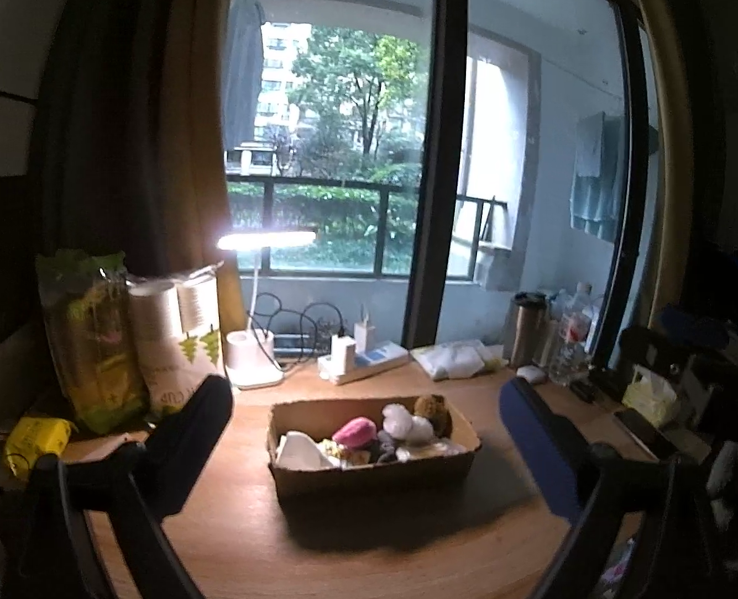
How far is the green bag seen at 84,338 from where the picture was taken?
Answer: 32.7 cm.
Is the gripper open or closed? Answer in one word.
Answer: Open
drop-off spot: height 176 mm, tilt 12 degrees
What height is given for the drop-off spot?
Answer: The height given for the drop-off spot is 176 mm.
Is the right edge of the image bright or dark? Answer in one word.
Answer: Dark
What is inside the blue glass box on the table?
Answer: The box is brown cardboard, not blue glass.
